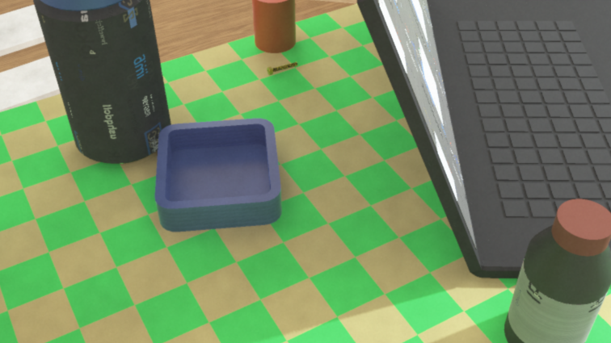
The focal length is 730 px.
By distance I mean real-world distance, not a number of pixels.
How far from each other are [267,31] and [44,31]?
0.750 feet

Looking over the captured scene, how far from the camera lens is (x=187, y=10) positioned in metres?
2.309

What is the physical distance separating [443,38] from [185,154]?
0.899 feet

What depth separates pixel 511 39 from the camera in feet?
2.261

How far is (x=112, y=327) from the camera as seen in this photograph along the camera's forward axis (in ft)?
1.541

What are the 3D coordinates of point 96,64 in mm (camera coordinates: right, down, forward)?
(-146, -75, 513)

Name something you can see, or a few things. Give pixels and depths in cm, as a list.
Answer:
- laptop (532, 114): 60.6 cm
- cylinder (274, 16): 67.1 cm
- tray (217, 173): 57.0 cm
- bottle (562, 284): 39.6 cm

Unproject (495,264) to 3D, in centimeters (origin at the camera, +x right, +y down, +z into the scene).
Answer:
(12.7, 6.2, 49.0)

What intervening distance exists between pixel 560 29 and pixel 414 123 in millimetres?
366

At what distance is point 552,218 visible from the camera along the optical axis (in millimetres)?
521

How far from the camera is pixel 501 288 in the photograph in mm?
490

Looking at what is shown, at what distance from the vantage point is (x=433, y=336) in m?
0.462

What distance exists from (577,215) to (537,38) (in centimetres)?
34.1

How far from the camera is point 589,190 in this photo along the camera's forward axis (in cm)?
53.9

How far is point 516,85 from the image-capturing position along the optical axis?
63.7cm
